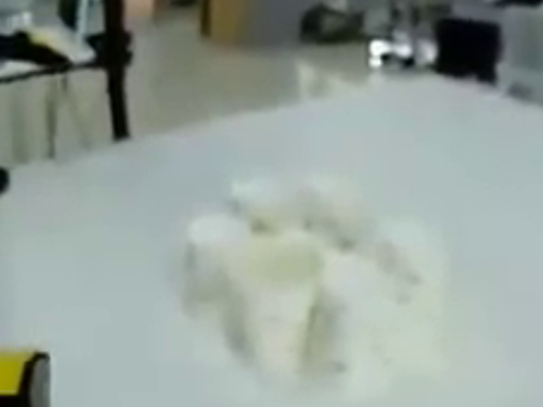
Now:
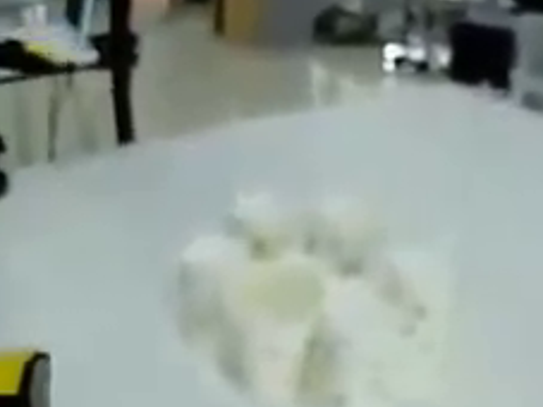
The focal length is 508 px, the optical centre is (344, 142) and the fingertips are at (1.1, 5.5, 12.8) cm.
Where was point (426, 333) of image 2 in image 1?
[423, 301]
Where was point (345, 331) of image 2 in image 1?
[345, 298]
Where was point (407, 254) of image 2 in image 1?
[402, 229]
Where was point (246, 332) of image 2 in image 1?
[250, 300]
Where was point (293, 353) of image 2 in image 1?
[296, 319]
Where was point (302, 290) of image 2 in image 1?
[302, 264]
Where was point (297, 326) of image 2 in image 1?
[299, 292]
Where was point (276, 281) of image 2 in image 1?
[277, 255]
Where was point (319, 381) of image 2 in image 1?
[320, 349]
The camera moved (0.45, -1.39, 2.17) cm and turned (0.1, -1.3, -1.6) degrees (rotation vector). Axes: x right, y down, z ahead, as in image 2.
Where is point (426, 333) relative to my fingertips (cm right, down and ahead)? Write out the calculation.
Same point in image 1: (423, 301)
Lens distortion: too large to triangulate
Estimated depth ≈ 34.0 cm
Right of the camera ≈ 5.9 cm
Down from the camera ≈ 13.6 cm
Offset = (right, down, depth) - fingertips = (5.9, 13.6, 34.0) - (1.1, 5.5, 12.8) = (4.8, 8.1, 21.2) cm
Between the fingers? no
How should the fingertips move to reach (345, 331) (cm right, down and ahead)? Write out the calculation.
Same point in image 1: (345, 298)
Lens distortion: too large to triangulate
Estimated depth ≈ 30.0 cm
Right of the camera ≈ 0.1 cm
Down from the camera ≈ 11.7 cm
Offset = (right, down, depth) - fingertips = (0.1, 11.7, 30.0) - (1.1, 5.5, 12.8) = (-1.0, 6.2, 17.2) cm
Between the fingers? no
